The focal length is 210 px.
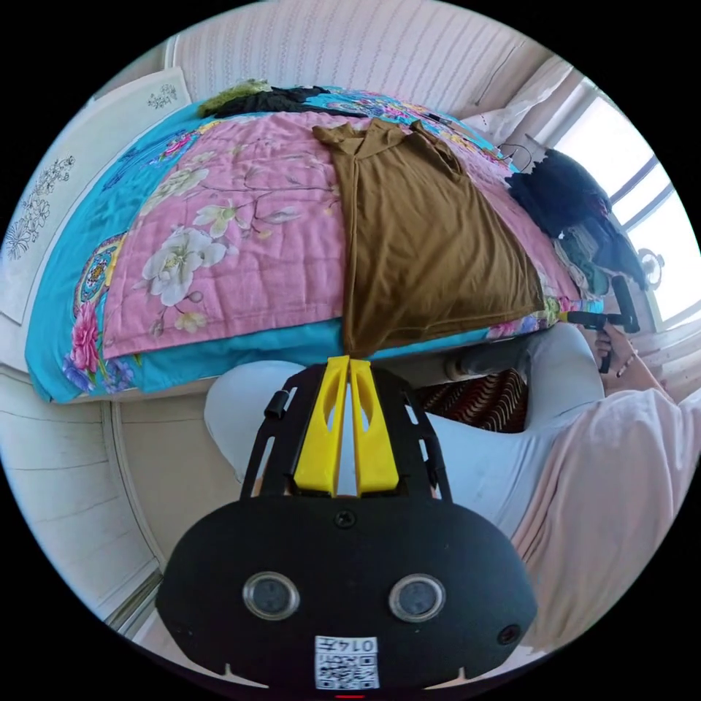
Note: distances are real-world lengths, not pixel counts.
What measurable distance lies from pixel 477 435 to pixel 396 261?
0.283 meters

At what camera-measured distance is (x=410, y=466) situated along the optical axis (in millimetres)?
64

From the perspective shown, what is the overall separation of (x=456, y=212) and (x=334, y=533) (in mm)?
553

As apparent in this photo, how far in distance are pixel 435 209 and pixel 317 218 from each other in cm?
25.9

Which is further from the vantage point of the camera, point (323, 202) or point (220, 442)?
point (323, 202)

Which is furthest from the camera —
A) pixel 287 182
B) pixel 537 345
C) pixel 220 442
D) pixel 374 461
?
pixel 537 345

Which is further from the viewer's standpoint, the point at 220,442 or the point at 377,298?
the point at 377,298

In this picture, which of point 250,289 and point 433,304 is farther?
point 433,304

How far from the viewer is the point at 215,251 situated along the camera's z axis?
9.14 inches

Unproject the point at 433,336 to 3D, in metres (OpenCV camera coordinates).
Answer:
(0.140, -0.037, 0.348)

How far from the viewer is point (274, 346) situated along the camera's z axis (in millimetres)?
278

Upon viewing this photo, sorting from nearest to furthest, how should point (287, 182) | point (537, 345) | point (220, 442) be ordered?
point (220, 442)
point (287, 182)
point (537, 345)

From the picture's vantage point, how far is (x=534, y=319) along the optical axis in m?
0.427

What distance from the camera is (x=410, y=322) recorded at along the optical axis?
0.315m

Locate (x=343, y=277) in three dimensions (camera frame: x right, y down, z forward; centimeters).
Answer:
(-1.5, -11.4, 27.8)

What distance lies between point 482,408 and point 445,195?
51.3 cm

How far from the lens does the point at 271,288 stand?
9.90 inches

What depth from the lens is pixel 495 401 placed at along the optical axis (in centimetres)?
38.2

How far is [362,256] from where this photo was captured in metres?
0.286

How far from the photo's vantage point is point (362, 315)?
290 mm

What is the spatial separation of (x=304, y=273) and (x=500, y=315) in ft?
1.295

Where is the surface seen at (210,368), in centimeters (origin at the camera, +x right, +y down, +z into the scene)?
(-22.6, 1.6, 27.7)

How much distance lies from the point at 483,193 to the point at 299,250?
2.193 feet
